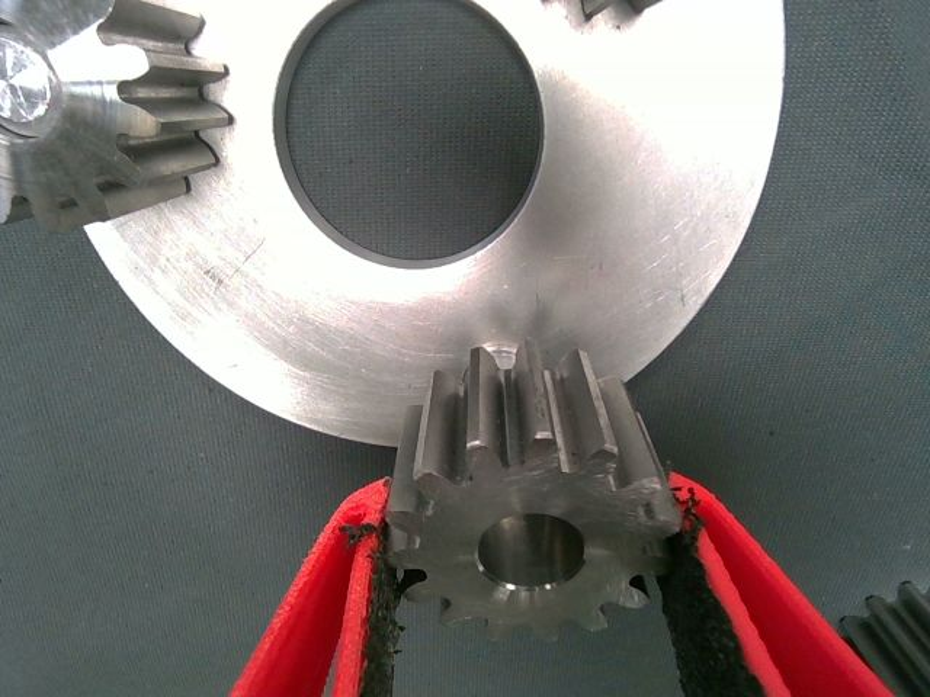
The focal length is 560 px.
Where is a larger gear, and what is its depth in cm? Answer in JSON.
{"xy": [531, 507], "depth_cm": 7.5}
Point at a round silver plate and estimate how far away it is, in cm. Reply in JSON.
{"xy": [330, 333], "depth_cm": 12.0}
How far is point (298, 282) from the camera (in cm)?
11.5
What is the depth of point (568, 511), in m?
0.07
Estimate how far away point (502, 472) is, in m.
0.07
